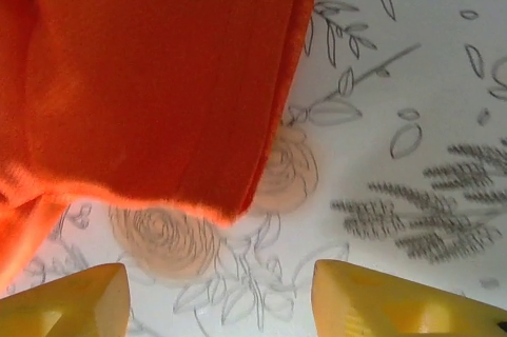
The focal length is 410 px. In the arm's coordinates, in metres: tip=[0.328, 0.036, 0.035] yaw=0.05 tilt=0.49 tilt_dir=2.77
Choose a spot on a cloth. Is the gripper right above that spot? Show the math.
Cloth: pixel (42, 2)
Where the gripper would land: (256, 236)
Error right in the image ≈ -0.052 m
Error up in the image ≈ 0.063 m
Image right, in the arm's axes = (cos(yaw), sin(yaw)) = (cos(0.05), sin(0.05)) = (0.999, 0.050)
Image up, in the arm's axes = (-sin(yaw), cos(yaw)) = (-0.050, 0.999)
Move = error right × image right + error up × image up = -0.052 × (0.999, 0.050) + 0.063 × (-0.050, 0.999) = (-0.055, 0.060) m
New position = tip + move = (0.328, 0.036) + (-0.055, 0.060) = (0.273, 0.096) m
Length of the move = √((-0.055)² + 0.060²) = 0.081 m
Lined up (within 0.02 m)? 0.081 ≥ 0.02, so no
